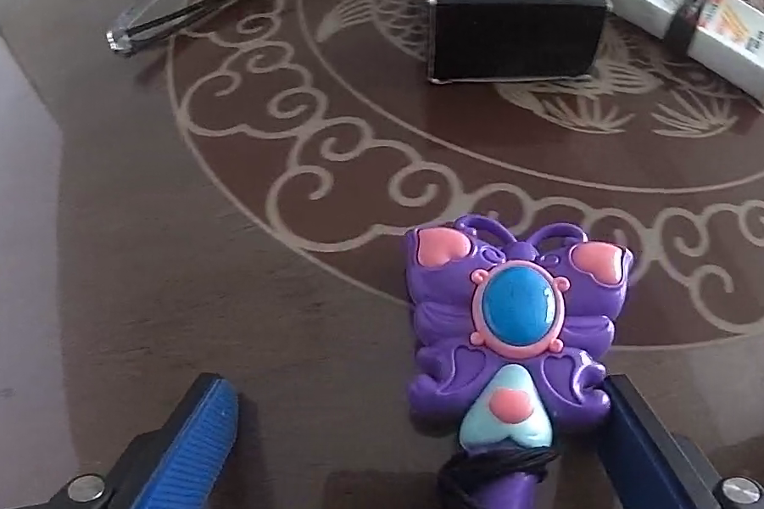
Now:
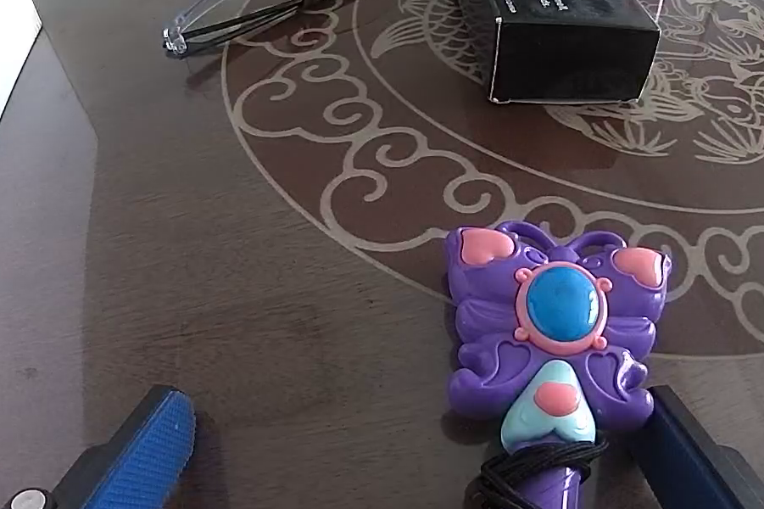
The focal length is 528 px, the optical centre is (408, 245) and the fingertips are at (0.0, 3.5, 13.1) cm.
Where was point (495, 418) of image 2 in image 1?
[454, 419]
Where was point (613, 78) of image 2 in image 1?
[560, 55]
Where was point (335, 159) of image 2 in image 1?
[280, 155]
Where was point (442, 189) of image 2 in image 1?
[387, 182]
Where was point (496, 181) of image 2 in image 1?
[442, 171]
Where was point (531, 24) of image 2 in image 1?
[467, 4]
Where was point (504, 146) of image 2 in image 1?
[452, 130]
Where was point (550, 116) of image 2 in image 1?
[500, 95]
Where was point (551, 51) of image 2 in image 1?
[491, 30]
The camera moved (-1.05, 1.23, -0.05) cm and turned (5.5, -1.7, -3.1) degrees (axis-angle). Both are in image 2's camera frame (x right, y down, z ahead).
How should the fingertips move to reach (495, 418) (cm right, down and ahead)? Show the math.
In image 1: (454, 419)
Lens distortion: small
Without the rotation = (454, 419) rotated by (-5.5, 1.7, 3.1) degrees = (461, 481)
Disparity in y = 481 - 418 = 63 px
Pixels from centre = 481 - 245 = 236 px
Depth = (focal length · move down - pixels from centre · move ahead) / disparity = (528 · 1.23 - 236 · (-0.05)) / 63 = (649.44 - (-11.8)) / 63 = 661.24 / 63 = 10.5 cm
Right of the camera ≈ 1.8 cm
Down from the camera ≈ 3.6 cm
From the fingertips = (right, down, depth) - fingertips = (1.8, 3.6, 10.5) - (0.0, 3.5, 13.1) = (1.8, 0.1, -2.6) cm
Between the fingers? maybe
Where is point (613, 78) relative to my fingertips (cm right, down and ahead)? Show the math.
In image 1: (560, 55)
Lens distortion: significant, but it mostly cancels in the depth
Without the rotation = (560, 55) rotated by (-5.5, 1.7, 3.1) degrees = (581, 118)
Disparity in y = 118 - 78 = 40 px
Pixels from centre = 118 - 245 = -127 px
Depth = (focal length · move down - pixels from centre · move ahead) / disparity = (528 · 1.23 - (-127) · (-0.05)) / 40 = (649.44 - 6.35) / 40 = 643.09 / 40 = 16.1 cm
Right of the camera ≈ 6.9 cm
Down from the camera ≈ -5.6 cm
From the fingertips = (right, down, depth) - fingertips = (6.9, -5.6, 16.1) - (0.0, 3.5, 13.1) = (6.9, -9.1, 3.0) cm
Between the fingers? no
